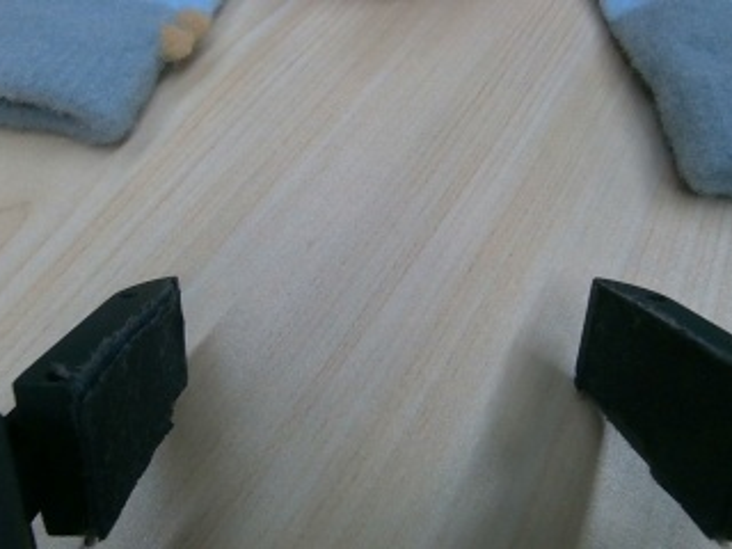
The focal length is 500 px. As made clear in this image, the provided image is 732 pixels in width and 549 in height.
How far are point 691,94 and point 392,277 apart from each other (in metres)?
0.093

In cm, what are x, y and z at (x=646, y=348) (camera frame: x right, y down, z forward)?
(4.3, 1.1, 7.9)

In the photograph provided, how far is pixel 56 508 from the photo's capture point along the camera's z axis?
0.060 m

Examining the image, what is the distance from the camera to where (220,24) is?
15.5 centimetres

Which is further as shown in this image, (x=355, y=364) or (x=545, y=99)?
(x=545, y=99)

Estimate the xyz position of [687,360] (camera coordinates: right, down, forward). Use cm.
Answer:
(4.5, 1.2, 7.2)

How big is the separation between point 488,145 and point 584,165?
0.026m

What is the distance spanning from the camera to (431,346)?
0.109 m

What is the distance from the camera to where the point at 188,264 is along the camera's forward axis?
0.115 meters

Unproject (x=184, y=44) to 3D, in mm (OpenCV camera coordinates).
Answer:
(-50, -64, 134)

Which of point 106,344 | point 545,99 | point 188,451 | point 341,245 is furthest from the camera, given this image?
point 545,99

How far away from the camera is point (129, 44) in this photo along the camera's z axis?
0.126 meters

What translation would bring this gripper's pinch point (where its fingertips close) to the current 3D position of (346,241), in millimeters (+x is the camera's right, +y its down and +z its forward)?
(-8, -16, 6)

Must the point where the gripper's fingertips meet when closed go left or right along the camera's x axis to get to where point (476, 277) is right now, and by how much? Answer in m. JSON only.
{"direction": "right", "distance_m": 0.022}

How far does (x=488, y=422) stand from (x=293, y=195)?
0.070m

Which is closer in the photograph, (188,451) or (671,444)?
(671,444)

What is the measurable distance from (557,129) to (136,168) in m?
0.115

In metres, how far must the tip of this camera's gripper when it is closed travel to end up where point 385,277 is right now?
0.007

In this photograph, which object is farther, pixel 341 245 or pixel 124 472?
pixel 341 245

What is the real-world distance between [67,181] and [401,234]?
8.7cm

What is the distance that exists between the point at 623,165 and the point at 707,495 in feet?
0.300

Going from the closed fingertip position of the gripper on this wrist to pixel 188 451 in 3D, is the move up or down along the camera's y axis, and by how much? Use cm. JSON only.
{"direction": "down", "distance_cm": 2.7}

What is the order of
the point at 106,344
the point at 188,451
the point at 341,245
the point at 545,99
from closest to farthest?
the point at 106,344 < the point at 188,451 < the point at 341,245 < the point at 545,99

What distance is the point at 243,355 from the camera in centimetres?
10.5

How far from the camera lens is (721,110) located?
0.128 m

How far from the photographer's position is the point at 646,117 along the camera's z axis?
0.145 m

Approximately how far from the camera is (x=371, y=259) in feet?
0.388
